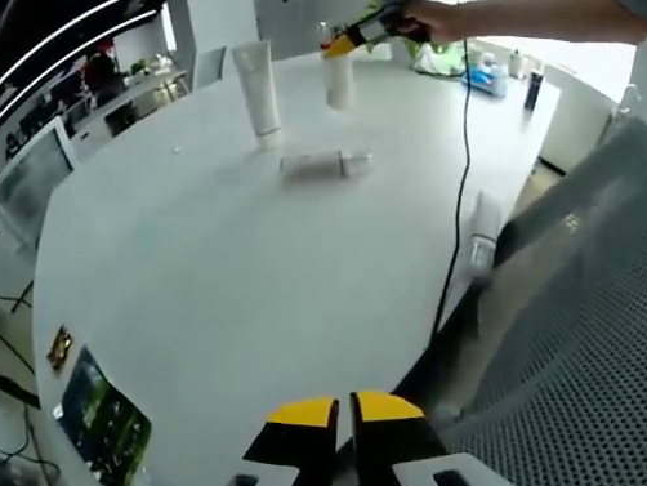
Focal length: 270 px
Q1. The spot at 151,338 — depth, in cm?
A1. 22.7 cm

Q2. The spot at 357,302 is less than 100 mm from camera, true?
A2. no

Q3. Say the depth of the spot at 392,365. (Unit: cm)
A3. 19.4 cm

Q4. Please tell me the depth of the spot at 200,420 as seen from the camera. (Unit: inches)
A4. 6.8 in

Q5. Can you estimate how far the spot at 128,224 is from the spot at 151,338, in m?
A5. 0.230 m

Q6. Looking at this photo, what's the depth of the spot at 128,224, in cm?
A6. 36.0 cm

